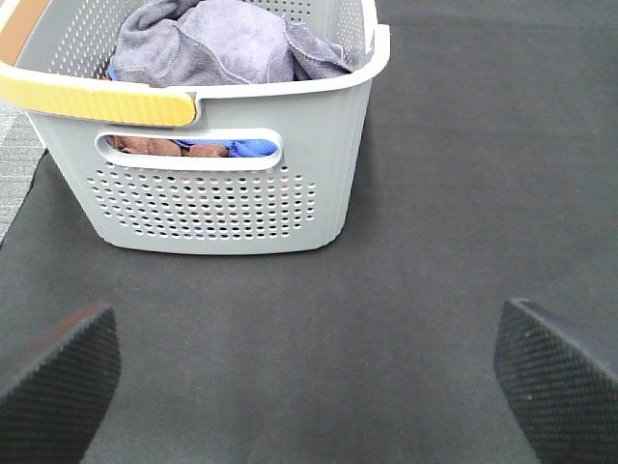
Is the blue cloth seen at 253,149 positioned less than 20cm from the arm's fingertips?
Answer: no
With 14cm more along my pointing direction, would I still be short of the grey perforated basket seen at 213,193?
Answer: yes
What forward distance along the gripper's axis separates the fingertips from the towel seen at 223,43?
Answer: 43.1cm along the approach axis.
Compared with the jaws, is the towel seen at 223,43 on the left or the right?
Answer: That's left.
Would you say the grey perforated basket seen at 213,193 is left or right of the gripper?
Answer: Left.
